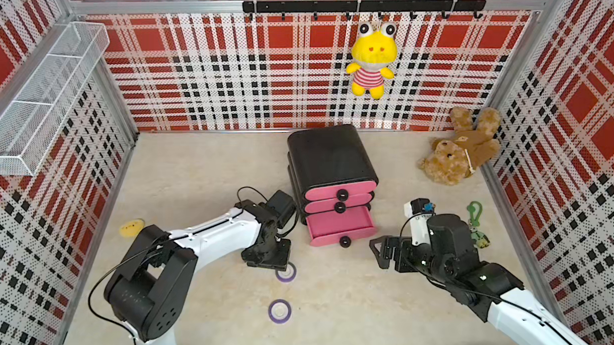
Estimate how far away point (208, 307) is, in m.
0.879
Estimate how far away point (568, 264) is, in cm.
88.6
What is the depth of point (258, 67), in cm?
110.2
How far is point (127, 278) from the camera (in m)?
0.494
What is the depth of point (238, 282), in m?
0.913
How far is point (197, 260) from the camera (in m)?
0.496
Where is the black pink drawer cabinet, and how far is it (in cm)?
(333, 174), 92.4 cm
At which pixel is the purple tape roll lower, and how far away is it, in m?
(280, 310), 0.866 m
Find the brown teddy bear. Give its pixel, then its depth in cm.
(448, 161), 104.5 cm
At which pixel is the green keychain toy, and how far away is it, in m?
(475, 206), 1.049 m
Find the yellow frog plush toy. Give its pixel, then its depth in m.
(373, 53), 0.936 m
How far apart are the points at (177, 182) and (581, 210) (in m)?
1.058
